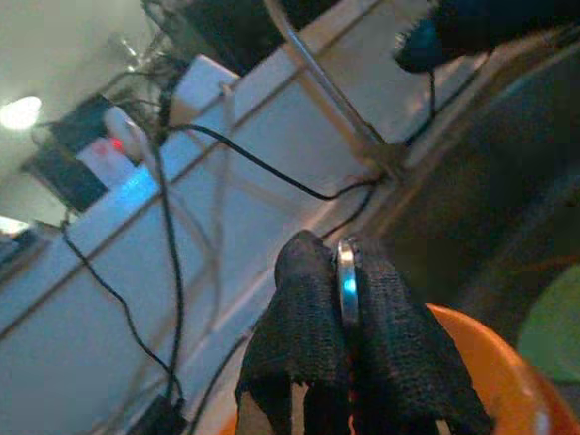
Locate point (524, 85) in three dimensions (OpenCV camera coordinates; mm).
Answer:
(312, -176, 529)

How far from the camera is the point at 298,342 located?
0.062m

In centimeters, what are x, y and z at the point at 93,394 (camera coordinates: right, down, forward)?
(-21.2, 19.1, 43.5)

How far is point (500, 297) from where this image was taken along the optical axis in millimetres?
467

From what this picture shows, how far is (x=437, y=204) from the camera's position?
1.649 ft

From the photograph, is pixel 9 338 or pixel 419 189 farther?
pixel 419 189

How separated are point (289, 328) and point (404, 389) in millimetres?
20

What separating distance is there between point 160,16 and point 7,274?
45.4 centimetres

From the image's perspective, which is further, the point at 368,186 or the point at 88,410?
the point at 368,186

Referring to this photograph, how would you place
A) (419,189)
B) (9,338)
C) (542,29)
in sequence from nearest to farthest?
(542,29)
(9,338)
(419,189)

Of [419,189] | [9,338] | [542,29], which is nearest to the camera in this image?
[542,29]

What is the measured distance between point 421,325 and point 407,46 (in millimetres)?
79

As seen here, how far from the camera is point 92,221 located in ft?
1.441

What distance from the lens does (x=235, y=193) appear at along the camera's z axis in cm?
50.5

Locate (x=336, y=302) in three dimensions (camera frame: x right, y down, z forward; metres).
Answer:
(0.008, 0.016, 0.073)

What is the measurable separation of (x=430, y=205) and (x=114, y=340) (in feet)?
1.312

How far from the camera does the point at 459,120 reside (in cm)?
55.4

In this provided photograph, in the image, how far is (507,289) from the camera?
47.0 centimetres

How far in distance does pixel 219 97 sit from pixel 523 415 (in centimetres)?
42.8

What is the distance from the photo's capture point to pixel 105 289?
0.439 meters

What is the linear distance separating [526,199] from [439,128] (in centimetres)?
15.3

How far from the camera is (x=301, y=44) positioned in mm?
482
